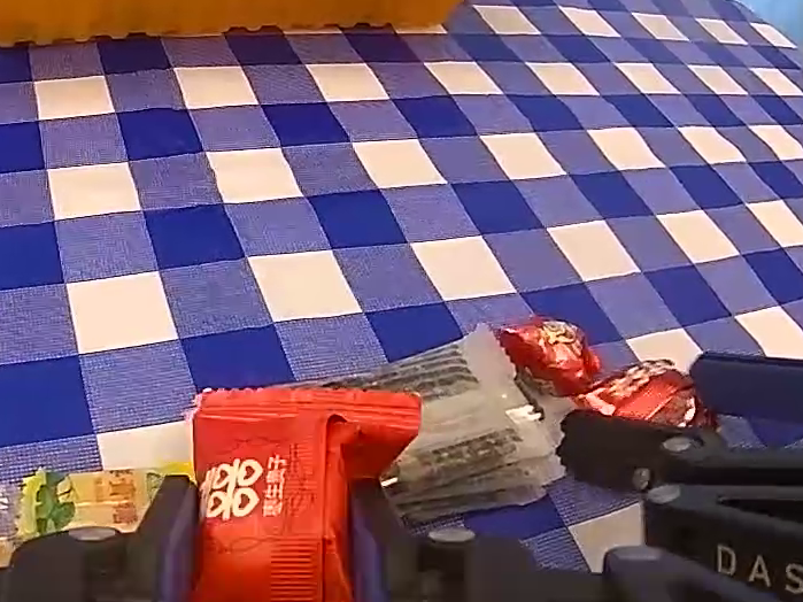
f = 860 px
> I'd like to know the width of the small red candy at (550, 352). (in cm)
2.6 centimeters
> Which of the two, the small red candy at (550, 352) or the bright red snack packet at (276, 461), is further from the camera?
the small red candy
